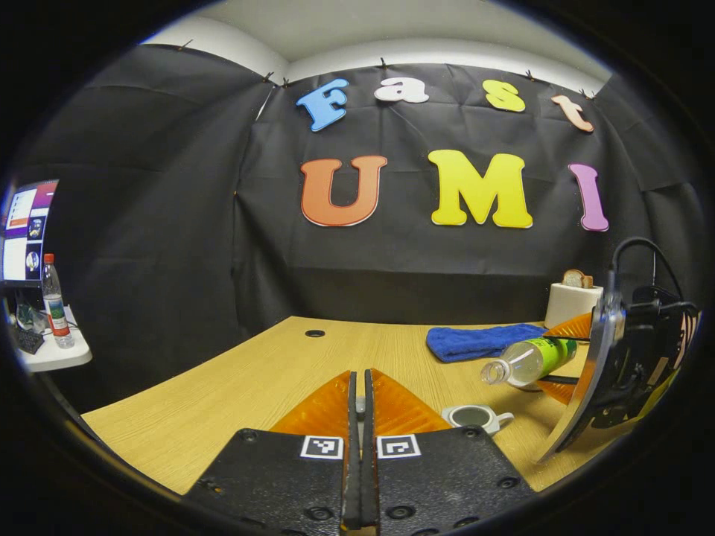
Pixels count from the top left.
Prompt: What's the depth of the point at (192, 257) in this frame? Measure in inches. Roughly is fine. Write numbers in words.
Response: Twenty-six inches.

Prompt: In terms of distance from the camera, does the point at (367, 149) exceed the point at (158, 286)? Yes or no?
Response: Yes.

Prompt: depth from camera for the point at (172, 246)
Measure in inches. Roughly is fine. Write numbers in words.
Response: Twenty-three inches.

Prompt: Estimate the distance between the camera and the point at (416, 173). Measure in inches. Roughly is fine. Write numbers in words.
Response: Twenty-eight inches.

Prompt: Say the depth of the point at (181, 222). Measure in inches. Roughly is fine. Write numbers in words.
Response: Twenty-four inches.

